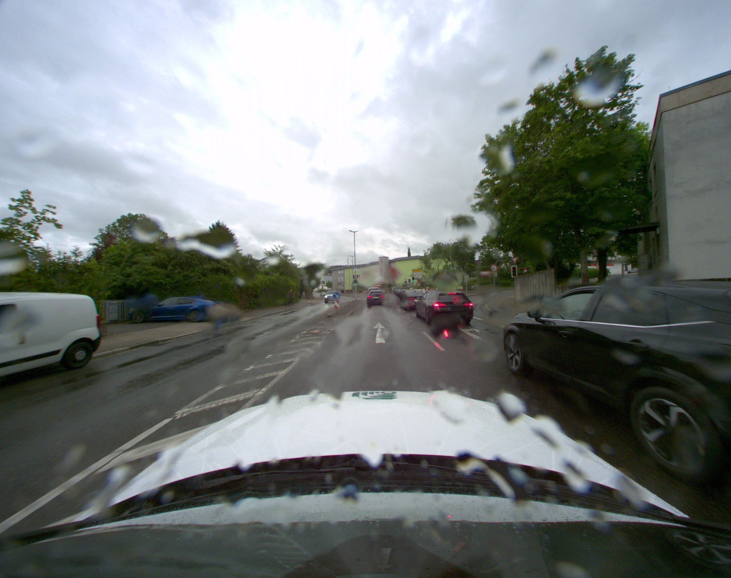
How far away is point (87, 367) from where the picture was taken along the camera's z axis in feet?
20.7

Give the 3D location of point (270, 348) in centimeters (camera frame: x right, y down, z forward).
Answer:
(-273, 163, 746)

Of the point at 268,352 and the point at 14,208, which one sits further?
the point at 14,208

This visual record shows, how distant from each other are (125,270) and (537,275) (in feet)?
79.3

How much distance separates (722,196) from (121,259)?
30.4 metres

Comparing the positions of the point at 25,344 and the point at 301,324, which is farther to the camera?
the point at 301,324

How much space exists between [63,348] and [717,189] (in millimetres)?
21615

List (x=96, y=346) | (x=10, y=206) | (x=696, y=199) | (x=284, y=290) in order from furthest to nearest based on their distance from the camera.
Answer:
(x=284, y=290)
(x=696, y=199)
(x=10, y=206)
(x=96, y=346)

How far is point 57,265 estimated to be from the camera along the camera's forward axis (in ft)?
30.0

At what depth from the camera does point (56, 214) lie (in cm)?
1057

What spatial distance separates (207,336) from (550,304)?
35.5 feet

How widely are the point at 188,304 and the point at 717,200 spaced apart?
2439 cm

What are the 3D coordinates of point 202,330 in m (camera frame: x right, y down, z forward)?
(-7.45, 1.90, 12.14)

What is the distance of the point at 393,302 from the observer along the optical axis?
98.7 ft

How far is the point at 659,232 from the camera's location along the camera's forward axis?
14.1m

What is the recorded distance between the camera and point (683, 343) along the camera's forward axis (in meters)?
2.18

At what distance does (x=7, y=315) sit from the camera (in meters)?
5.16

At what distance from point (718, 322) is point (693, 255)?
14.2 metres

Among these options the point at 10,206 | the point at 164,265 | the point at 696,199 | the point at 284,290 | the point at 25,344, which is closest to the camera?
the point at 25,344

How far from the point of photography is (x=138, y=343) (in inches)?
356

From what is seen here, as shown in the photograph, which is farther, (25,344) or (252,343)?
(252,343)

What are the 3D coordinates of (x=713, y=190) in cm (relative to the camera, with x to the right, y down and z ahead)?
(1363, -382, 1089)

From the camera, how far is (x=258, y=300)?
24.3 m
